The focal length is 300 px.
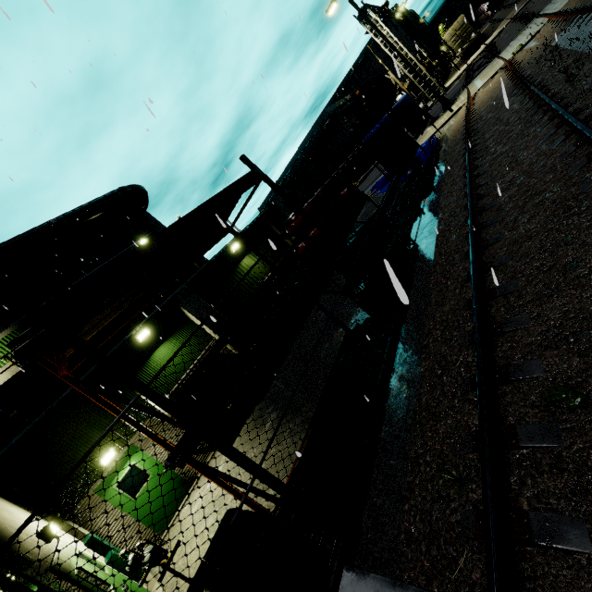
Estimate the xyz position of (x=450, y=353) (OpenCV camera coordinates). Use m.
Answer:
(2.28, 0.85, 4.35)

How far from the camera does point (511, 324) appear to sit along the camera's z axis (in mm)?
3758

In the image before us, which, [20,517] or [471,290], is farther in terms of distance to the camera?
[20,517]

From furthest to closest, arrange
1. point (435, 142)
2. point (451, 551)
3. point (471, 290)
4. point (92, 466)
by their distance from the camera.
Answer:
point (435, 142) → point (92, 466) → point (471, 290) → point (451, 551)

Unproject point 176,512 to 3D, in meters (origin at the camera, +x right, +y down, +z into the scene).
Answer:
(-3.83, 6.93, 9.46)

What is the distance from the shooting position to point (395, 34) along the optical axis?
5806cm

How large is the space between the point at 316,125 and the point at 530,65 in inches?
1488

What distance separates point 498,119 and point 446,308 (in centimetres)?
901

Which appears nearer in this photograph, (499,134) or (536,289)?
(536,289)

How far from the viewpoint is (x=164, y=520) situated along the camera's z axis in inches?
363

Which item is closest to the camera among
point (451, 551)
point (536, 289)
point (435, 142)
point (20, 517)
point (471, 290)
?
point (451, 551)

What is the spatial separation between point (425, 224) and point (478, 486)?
8.08m

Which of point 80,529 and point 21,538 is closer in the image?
point 21,538

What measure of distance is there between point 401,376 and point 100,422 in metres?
9.61

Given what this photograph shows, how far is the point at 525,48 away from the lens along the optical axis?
1511cm

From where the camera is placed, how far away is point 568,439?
2.51 m

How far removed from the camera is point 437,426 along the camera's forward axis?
3.72 meters

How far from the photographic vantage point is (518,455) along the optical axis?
2725 mm

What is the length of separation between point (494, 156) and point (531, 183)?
3.08 metres

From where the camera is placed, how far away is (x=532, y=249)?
4449mm

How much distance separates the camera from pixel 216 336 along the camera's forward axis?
12805 millimetres

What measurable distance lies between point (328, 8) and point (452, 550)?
24.9m

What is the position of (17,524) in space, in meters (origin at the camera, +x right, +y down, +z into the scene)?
(-5.40, 4.41, 5.73)
